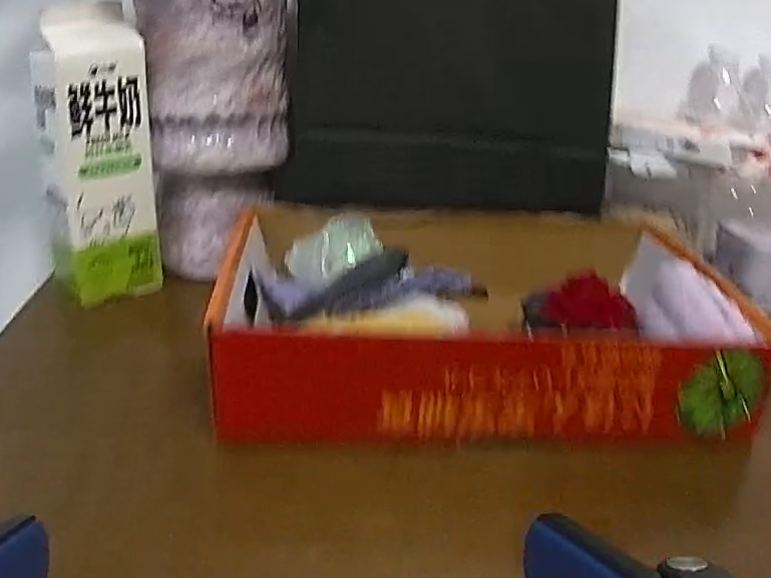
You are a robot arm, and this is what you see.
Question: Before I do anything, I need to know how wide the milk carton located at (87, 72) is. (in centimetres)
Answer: 8.0 centimetres

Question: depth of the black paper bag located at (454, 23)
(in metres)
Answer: 0.528 metres

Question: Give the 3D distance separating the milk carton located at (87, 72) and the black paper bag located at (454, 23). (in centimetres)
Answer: 27.7 centimetres

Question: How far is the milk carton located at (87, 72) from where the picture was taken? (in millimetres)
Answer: 507 millimetres

